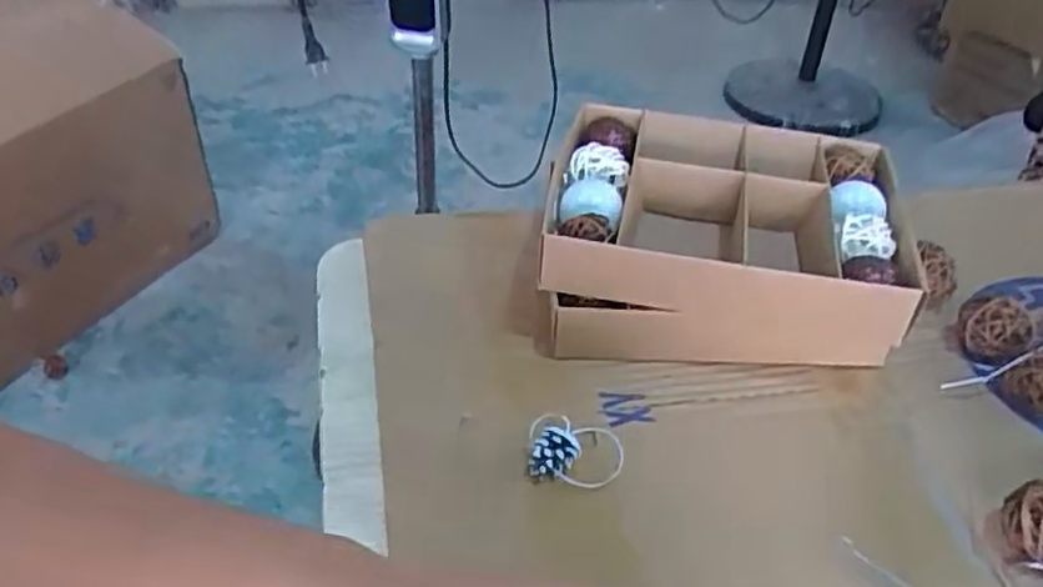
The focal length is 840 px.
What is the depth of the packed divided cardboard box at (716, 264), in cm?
53.2
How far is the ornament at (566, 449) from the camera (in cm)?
43.1
